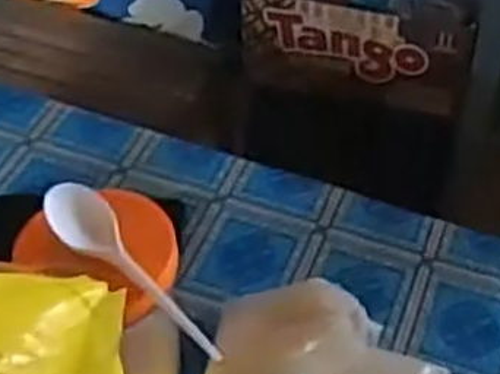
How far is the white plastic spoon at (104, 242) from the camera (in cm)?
55.3
